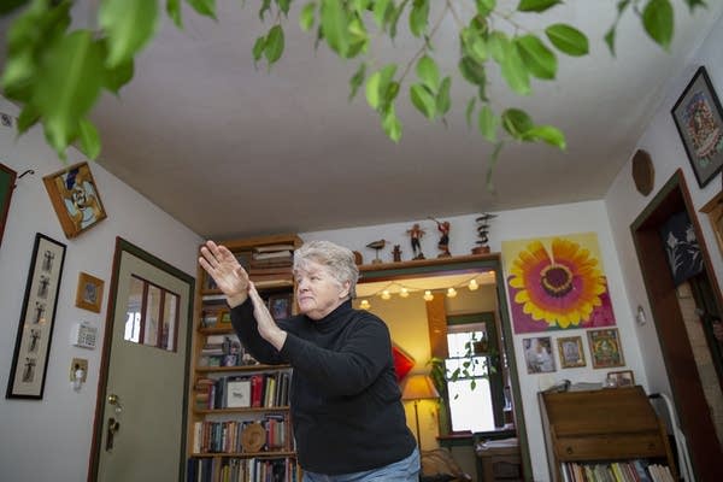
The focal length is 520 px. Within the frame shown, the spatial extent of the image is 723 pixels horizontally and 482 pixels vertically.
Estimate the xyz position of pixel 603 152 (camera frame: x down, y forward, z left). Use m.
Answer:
(-0.63, 3.69, -1.71)

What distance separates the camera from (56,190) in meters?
2.97

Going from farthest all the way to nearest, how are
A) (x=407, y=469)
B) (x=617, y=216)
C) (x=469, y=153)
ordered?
(x=617, y=216), (x=469, y=153), (x=407, y=469)

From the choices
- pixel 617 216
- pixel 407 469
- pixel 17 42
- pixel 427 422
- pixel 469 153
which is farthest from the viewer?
pixel 427 422

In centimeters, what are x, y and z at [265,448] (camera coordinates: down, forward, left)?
(167, 416, 77)

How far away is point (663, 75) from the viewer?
285 centimetres

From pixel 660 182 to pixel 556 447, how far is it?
187cm

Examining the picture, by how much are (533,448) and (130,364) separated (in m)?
3.04

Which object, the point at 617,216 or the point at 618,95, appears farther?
the point at 617,216

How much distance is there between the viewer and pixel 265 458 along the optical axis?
414cm

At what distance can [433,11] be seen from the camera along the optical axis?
2307 millimetres

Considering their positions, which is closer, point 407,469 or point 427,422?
point 407,469

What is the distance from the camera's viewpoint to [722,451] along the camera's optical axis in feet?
10.8

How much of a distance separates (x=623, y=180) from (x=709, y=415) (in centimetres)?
172

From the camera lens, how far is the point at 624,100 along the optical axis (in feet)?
10.0

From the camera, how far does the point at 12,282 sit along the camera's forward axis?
8.71 ft

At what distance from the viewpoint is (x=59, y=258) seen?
299 cm

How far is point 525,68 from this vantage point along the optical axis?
0.65 m

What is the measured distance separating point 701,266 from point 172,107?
326 centimetres

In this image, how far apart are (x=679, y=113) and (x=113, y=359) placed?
374 centimetres

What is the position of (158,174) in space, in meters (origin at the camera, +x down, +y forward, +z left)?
(-0.46, 3.60, 1.41)

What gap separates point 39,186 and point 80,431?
144 centimetres

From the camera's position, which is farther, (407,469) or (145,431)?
(145,431)
